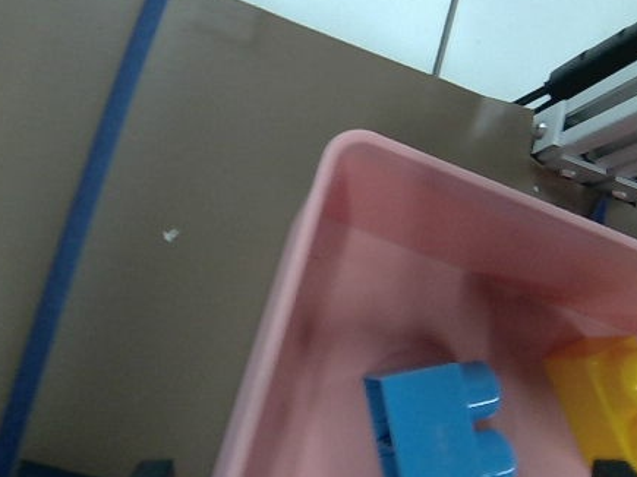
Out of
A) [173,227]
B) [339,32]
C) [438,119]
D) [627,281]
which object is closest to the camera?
[627,281]

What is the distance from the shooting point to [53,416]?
300mm

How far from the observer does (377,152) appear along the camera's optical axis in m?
0.243

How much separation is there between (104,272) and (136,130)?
69mm

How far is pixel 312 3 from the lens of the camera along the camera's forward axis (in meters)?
0.427

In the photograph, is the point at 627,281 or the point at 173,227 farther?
the point at 173,227

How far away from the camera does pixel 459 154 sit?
0.357m

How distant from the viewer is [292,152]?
33.7cm

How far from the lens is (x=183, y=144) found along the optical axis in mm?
327

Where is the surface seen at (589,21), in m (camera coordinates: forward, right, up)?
(0.473, 0.192, 0.154)

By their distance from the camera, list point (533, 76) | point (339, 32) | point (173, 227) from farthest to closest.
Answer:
point (533, 76) → point (339, 32) → point (173, 227)

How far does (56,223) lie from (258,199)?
92 millimetres

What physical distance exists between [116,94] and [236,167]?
66 mm

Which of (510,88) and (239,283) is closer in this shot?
(239,283)

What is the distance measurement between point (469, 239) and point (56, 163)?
19.1cm

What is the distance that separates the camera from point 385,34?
435 mm

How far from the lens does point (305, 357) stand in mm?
323

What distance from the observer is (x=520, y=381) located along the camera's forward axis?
346 millimetres

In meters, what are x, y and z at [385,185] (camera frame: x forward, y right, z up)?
(0.270, 0.027, 0.021)

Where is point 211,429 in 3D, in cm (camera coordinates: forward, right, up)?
(31.3, -4.9, -8.7)

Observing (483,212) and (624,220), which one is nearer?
(483,212)

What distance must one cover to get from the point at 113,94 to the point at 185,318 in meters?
0.111

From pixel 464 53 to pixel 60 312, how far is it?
11.73 inches
